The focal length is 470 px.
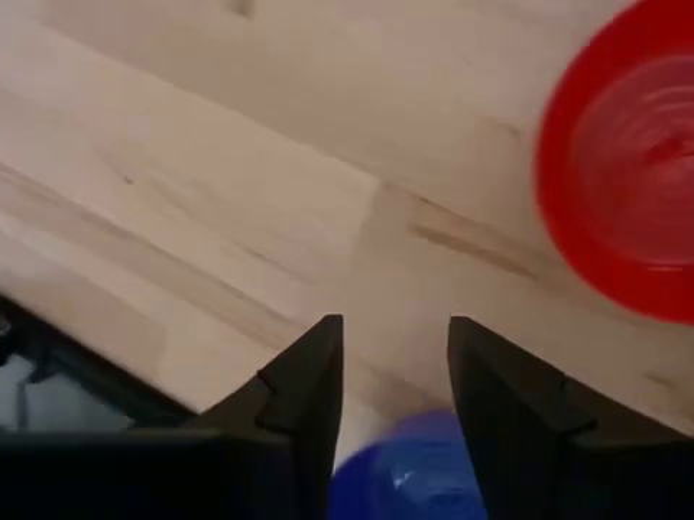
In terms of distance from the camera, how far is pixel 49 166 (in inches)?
11.49

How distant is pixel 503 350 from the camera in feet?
0.283

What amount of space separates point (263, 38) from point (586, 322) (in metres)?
0.208

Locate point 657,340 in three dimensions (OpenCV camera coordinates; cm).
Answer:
(14.0, 3.6, 20.9)

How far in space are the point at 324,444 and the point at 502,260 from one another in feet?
0.541

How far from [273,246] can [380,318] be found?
0.070 m

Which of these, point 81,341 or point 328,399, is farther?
point 81,341

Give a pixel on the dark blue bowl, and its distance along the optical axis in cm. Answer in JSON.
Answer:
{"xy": [415, 461], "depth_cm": 25.1}

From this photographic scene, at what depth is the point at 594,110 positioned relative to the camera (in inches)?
7.70

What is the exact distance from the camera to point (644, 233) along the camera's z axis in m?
0.199

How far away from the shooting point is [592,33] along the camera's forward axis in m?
0.192

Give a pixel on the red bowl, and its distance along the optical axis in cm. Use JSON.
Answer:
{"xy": [684, 174], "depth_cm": 19.1}

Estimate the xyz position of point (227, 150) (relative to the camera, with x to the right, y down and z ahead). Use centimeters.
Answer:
(-6.4, -5.8, 25.3)

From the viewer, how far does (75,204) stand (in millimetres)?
292

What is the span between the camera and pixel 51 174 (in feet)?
0.962

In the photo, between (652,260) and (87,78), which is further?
(87,78)

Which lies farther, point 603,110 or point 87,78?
point 87,78

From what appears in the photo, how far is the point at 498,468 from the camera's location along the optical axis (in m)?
0.079
